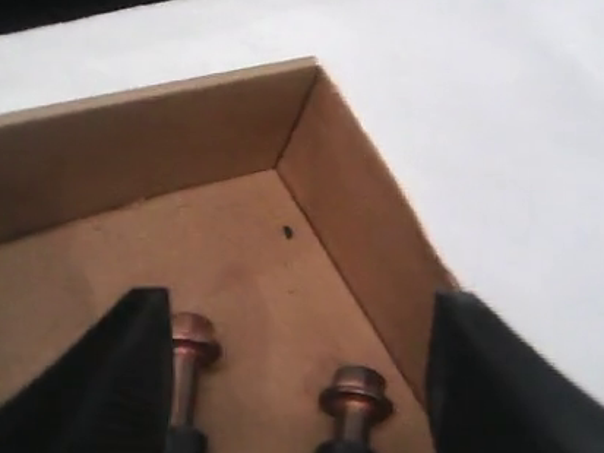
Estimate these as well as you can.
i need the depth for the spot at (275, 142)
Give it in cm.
24.3 centimetres
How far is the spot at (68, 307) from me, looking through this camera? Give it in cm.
20.7 centimetres
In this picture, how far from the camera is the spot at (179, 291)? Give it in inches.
8.7 inches
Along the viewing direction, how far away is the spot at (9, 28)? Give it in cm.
25.7 centimetres
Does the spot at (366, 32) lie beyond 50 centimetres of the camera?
nope
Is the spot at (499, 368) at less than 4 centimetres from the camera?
nope
